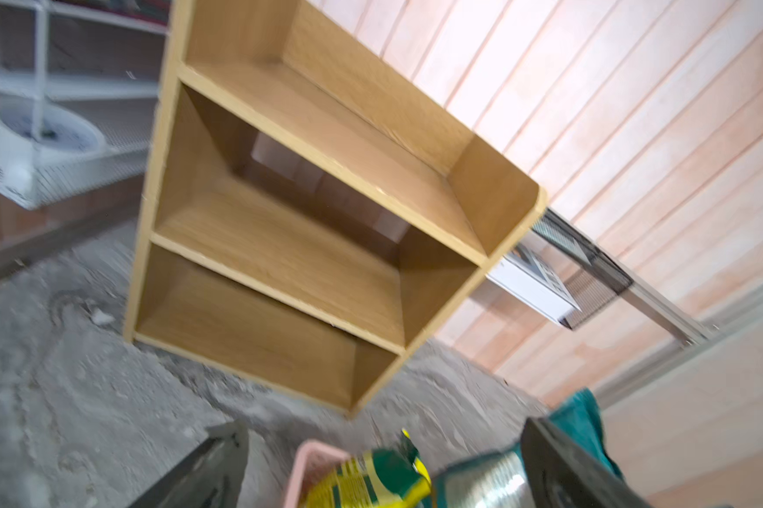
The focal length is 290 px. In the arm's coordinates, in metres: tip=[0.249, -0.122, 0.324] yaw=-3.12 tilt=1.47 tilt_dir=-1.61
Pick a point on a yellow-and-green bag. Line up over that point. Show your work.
Yellow-and-green bag: at (366, 488)
Going straight down, the gripper lands: below the picture
Offset right in the picture ≈ 0.103 m
Offset up in the picture ≈ 0.069 m
Picture right, in the arm's axes = (cos(yaw), sin(yaw)) = (cos(-3.12), sin(-3.12)) = (-1.000, -0.022)
Picture up, in the arm's axes = (-sin(yaw), cos(yaw)) = (0.022, -1.000)
Move = offset right * picture right + offset up * picture up = 0.103 * (-1.000, -0.022) + 0.069 * (0.022, -1.000) = (-0.101, -0.071) m
New position = tip + move = (0.249, -0.122) + (-0.101, -0.071) = (0.148, -0.193) m
Length of the move = sqrt((-0.101)^2 + (-0.071)^2) = 0.123 m
Lined up before moving (within 0.02 m)? 0.123 >= 0.02, so no
